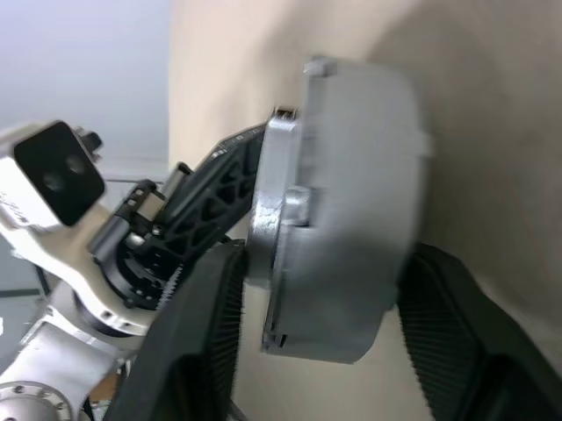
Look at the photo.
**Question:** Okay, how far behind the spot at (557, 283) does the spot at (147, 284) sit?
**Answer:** 0.079 m

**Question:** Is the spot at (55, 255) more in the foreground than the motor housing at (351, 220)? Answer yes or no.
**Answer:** no

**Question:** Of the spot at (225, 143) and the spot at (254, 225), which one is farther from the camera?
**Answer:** the spot at (225, 143)

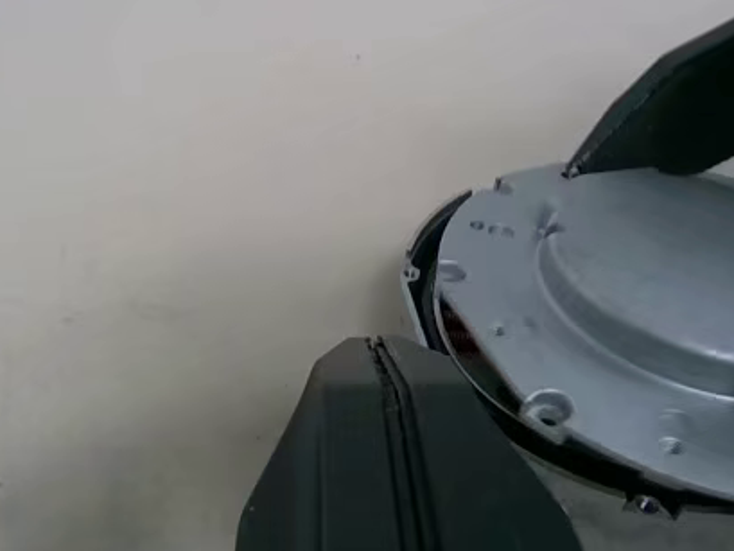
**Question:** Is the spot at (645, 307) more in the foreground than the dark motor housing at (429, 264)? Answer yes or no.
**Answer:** yes

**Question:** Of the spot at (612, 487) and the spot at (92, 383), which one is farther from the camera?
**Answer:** the spot at (92, 383)

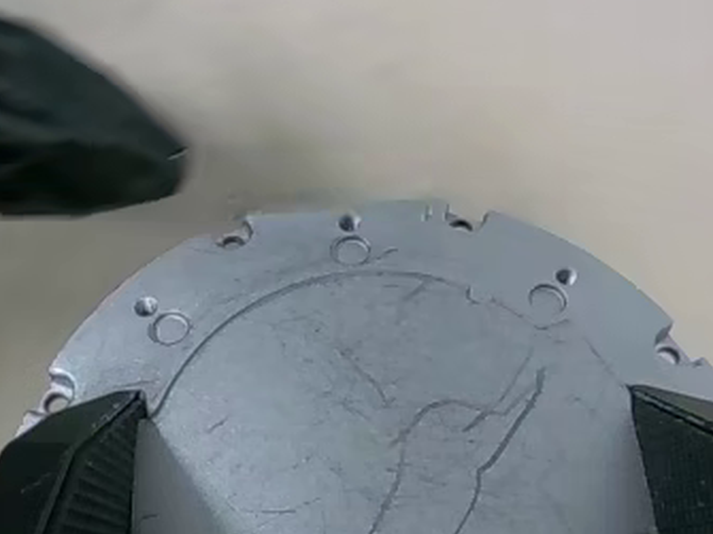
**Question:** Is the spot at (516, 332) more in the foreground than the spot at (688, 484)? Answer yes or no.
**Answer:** no

